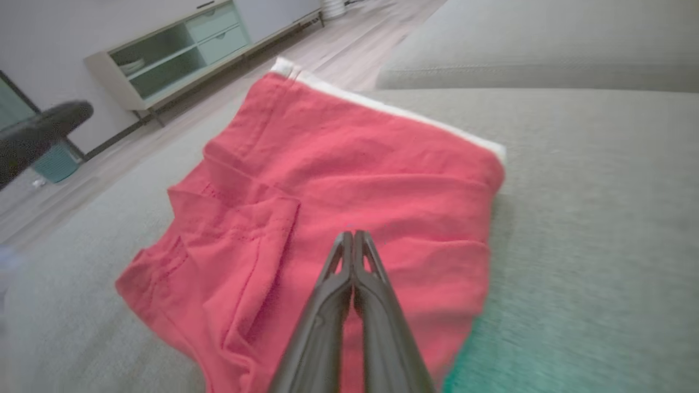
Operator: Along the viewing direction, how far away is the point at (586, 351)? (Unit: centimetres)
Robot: 10.0 centimetres.
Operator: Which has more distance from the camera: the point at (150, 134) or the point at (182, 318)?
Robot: The point at (150, 134).
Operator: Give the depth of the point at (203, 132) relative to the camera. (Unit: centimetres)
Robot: 41.1 centimetres.
